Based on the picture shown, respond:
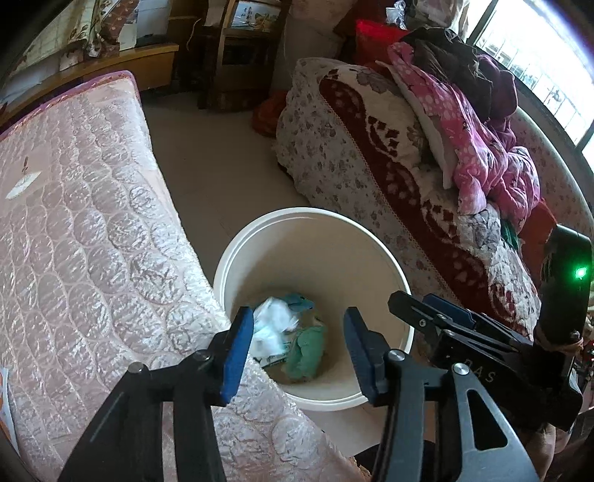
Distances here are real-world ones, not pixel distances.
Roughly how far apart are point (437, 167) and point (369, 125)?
203mm

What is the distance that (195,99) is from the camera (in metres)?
1.092

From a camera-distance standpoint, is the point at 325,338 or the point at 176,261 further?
the point at 325,338

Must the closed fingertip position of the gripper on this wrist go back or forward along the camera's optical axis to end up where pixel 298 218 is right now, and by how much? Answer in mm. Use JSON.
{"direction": "forward", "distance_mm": 185}

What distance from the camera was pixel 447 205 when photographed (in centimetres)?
43.2

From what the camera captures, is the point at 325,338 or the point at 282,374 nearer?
the point at 282,374

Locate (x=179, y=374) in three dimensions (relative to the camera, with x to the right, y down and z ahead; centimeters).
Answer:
(-4.2, 4.2, 6.5)

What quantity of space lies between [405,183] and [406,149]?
90mm

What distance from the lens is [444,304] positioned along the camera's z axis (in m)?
0.179

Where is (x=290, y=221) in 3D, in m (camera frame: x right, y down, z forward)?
(-0.008, -0.046, 0.316)

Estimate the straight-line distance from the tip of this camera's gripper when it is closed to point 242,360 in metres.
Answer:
0.047

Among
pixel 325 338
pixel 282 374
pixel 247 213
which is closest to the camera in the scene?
pixel 282 374

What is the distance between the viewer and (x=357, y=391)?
225mm

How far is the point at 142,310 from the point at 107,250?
56 millimetres

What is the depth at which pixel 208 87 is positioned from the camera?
0.924 m

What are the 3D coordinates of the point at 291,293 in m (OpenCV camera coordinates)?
(-0.010, 0.086, 0.495)

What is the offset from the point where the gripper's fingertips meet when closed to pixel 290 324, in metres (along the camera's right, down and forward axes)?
(-0.011, 0.104, 0.305)

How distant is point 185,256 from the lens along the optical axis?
145mm

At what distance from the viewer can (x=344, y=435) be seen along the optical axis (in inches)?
18.89

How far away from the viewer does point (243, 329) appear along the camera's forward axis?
10.0 centimetres

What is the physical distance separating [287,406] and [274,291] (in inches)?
14.22

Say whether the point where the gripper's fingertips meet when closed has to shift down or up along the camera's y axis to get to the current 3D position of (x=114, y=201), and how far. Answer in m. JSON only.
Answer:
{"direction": "up", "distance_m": 0.079}

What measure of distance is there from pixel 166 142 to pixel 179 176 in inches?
10.77

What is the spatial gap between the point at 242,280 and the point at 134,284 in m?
0.241

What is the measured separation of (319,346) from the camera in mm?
409

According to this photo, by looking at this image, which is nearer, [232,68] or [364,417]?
[364,417]

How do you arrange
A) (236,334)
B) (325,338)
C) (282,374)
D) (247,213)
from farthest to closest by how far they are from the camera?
(247,213), (325,338), (282,374), (236,334)
